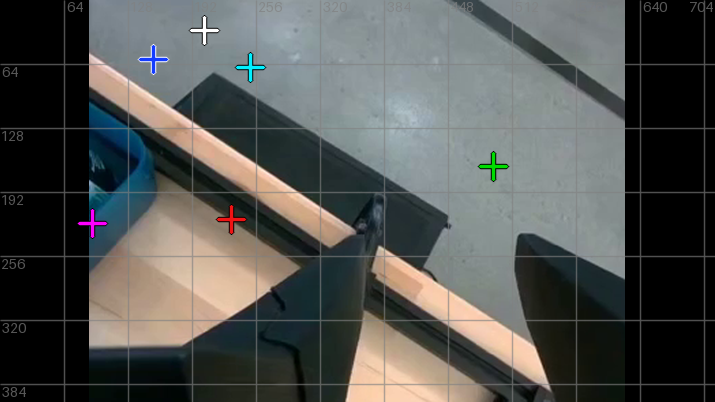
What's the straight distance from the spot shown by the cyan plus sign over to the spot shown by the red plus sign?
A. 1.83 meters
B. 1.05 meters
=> B.
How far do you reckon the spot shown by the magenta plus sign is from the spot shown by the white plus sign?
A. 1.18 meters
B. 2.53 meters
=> A.
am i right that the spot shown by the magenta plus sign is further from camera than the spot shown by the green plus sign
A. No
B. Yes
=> A.
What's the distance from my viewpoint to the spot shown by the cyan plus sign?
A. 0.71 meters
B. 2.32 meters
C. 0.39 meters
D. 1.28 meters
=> D.
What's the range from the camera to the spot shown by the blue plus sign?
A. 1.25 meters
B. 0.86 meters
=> A.
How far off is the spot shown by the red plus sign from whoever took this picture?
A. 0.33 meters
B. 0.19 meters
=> A.
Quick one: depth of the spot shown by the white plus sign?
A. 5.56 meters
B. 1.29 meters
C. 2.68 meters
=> B.
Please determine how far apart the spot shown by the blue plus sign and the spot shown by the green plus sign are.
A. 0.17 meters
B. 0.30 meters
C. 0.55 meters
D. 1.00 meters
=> D.
